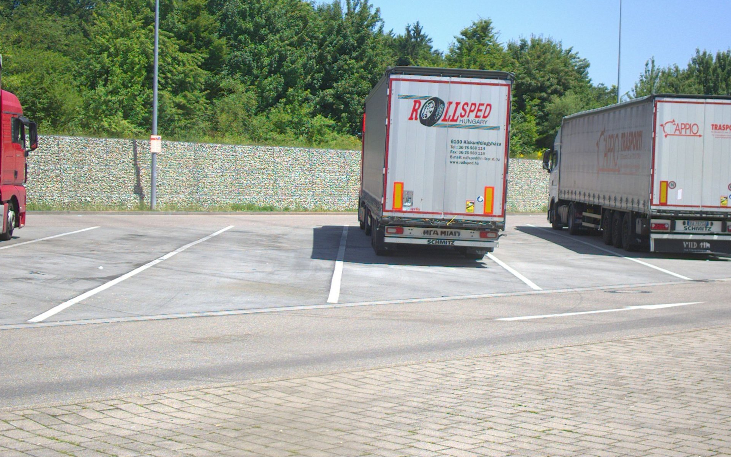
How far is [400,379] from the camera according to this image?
985cm

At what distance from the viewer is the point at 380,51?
61.6m

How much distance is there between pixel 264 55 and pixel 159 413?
161ft

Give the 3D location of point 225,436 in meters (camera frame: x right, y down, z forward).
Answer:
(-0.80, 1.18, 7.53)

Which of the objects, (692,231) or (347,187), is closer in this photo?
(692,231)

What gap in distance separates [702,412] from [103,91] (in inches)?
1701

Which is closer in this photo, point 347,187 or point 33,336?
point 33,336

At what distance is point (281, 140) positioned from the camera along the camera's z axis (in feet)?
183

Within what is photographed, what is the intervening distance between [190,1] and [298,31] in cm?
492

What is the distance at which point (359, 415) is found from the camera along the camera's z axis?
8.34 metres

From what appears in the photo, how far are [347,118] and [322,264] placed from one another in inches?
1383

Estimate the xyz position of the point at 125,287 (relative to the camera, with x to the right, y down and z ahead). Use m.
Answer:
(-3.70, 0.90, 20.25)

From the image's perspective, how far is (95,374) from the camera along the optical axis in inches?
429

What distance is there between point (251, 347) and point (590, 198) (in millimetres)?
29725

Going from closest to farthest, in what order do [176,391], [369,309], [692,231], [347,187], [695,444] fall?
1. [695,444]
2. [176,391]
3. [369,309]
4. [692,231]
5. [347,187]

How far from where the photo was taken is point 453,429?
315 inches

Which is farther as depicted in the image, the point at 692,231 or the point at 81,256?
the point at 692,231

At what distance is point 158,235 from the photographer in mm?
33028

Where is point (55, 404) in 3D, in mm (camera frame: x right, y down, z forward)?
(-2173, 1223, 9173)

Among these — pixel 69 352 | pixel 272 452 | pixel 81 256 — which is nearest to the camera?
pixel 272 452

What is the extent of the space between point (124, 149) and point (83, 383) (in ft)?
125

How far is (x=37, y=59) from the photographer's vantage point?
162 feet

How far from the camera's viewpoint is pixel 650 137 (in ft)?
109
